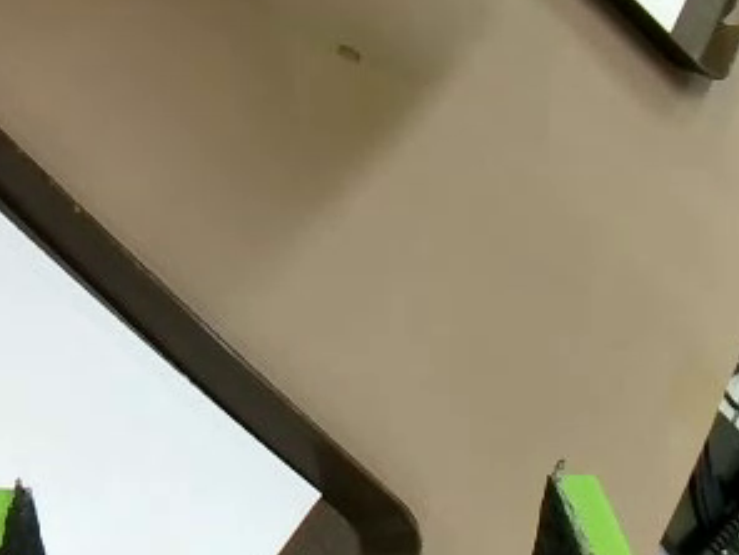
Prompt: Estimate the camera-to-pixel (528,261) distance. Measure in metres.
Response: 0.571m

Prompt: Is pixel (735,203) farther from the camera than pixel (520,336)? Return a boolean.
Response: true

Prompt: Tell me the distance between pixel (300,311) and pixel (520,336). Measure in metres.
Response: 0.144m

